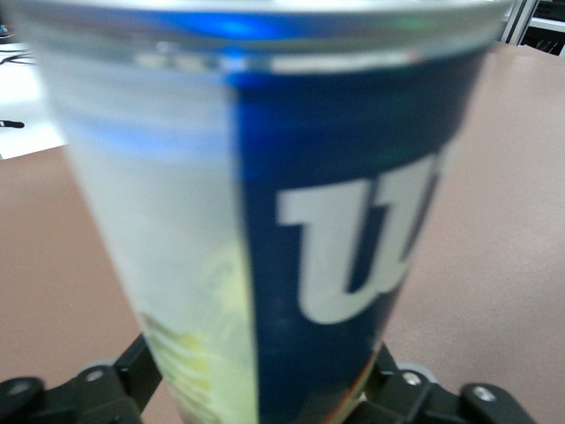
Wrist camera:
The can @ (266, 221) to the spot at pixel (361, 42), how far?
Answer: Roughly 10.4 centimetres.
What's farther from the viewpoint: the spot at pixel (101, 315) or the can @ (266, 221)?
Answer: The spot at pixel (101, 315).
what depth is the spot at pixel (350, 262) at
Answer: Roughly 12.0 centimetres.
